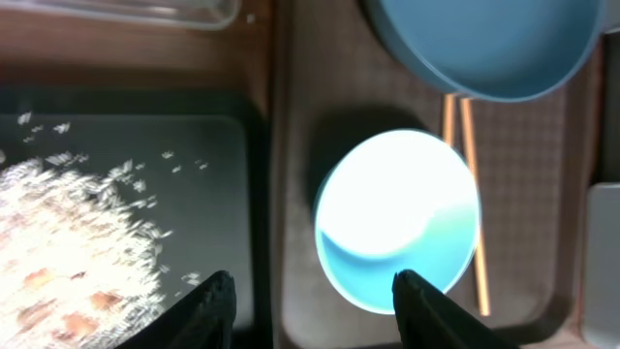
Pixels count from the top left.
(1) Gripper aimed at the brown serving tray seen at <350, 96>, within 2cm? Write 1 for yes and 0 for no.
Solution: 0
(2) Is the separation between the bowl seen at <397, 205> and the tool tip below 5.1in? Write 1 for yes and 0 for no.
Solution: 0
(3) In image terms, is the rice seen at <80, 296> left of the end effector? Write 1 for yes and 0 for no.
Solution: 1
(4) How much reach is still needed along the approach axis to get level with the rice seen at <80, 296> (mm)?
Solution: 67mm in the pointing direction.
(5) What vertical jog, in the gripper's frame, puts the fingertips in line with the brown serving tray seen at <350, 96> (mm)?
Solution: It's 20mm up in the gripper's frame.
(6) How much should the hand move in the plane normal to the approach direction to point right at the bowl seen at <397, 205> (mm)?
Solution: Move the gripper 69mm right and 62mm down.
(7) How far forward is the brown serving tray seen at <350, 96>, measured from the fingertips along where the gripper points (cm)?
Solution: About 17.1cm.
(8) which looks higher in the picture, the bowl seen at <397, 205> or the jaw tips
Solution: In the picture, the bowl seen at <397, 205> appears higher than the jaw tips.
